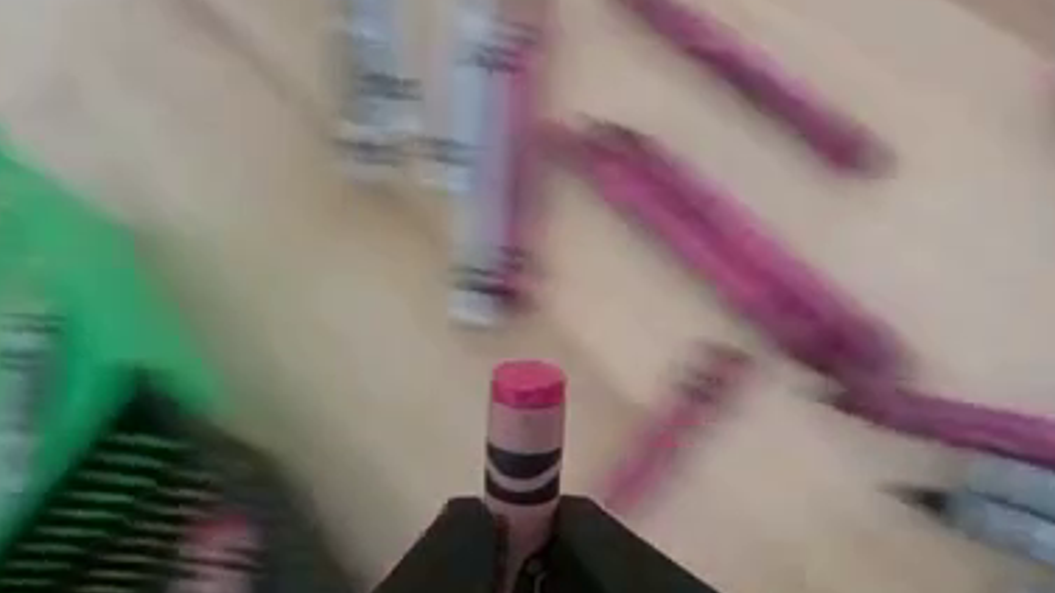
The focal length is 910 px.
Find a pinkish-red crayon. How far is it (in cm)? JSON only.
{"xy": [742, 239], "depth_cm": 20.1}
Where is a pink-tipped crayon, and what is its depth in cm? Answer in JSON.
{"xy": [773, 90], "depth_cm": 20.4}
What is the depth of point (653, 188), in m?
0.212
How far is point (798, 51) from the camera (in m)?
0.207
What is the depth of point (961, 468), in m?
0.178
